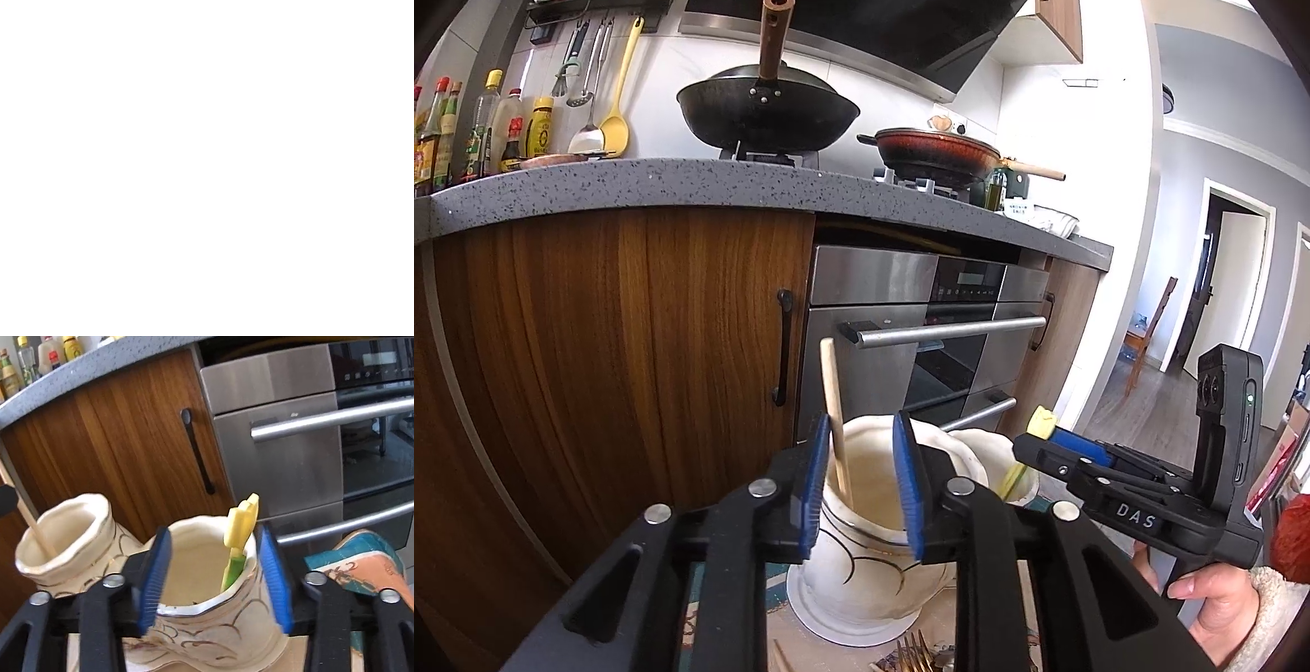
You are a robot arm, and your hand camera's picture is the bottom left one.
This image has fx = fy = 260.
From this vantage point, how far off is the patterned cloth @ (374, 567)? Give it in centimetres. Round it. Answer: approximately 22 cm
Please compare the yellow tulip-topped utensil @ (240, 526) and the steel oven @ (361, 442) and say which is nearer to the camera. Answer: the yellow tulip-topped utensil
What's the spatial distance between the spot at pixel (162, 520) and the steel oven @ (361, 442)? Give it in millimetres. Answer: approximately 393 mm
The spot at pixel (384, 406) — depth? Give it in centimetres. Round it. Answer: approximately 30 cm
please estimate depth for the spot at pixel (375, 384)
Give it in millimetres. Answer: approximately 317 mm
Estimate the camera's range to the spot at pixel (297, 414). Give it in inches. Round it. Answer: approximately 14 in
